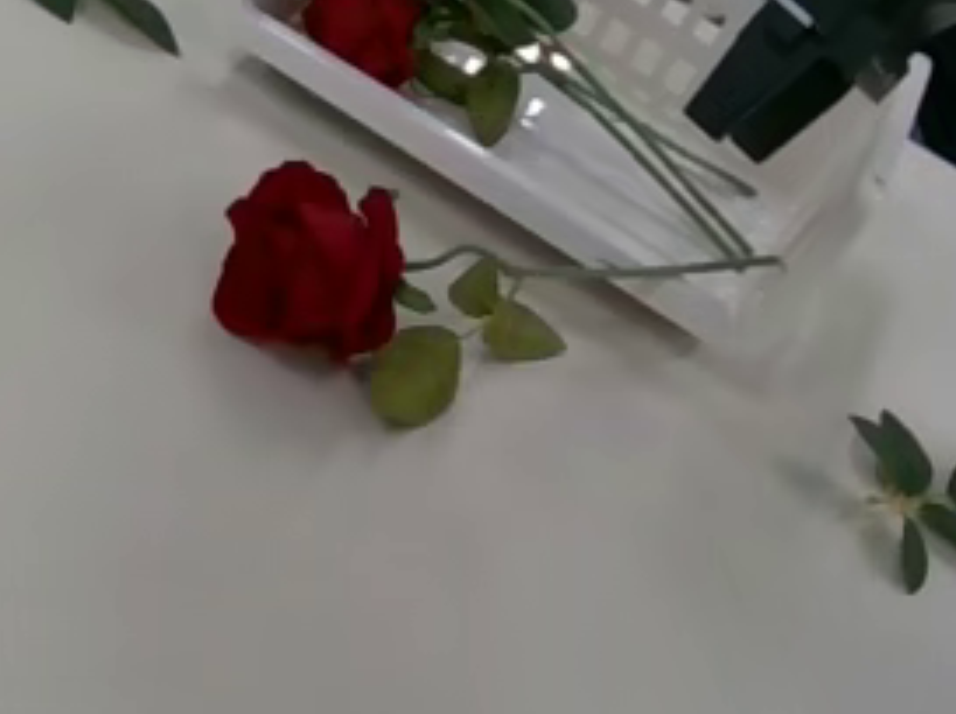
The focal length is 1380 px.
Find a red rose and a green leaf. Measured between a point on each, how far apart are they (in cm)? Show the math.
Red rose: pixel (299, 257), depth ~ 58.4 cm
Green leaf: pixel (421, 372), depth ~ 61.4 cm
Gap in the image plane ~ 7.3 cm
Depth gap = 61.4 - 58.4 = 3.0 cm
Straight-line distance = sqrt(gap in the image plane**2 + depth gap**2) = sqrt(7.3**2 + 3.0**2) = 7.9 cm
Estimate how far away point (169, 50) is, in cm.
77.4
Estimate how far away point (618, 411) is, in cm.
68.0
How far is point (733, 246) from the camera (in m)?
0.821
